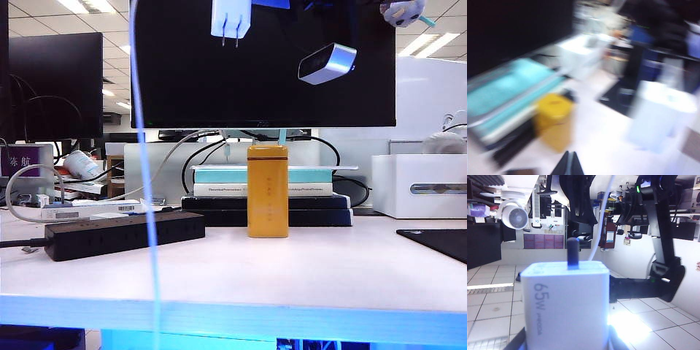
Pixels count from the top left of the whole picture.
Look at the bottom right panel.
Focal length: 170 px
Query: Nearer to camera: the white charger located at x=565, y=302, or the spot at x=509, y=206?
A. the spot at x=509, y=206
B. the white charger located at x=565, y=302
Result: B
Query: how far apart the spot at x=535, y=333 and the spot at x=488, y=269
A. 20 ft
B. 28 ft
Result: A
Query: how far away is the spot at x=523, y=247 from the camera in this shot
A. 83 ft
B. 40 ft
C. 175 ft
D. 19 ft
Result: D
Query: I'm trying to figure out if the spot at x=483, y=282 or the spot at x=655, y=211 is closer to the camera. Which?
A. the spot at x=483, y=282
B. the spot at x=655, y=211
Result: B
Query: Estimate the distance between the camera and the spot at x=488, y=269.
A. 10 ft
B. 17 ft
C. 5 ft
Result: B
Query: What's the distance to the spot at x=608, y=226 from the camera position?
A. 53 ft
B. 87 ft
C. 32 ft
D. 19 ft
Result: D
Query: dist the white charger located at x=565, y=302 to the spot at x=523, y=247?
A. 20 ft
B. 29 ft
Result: A
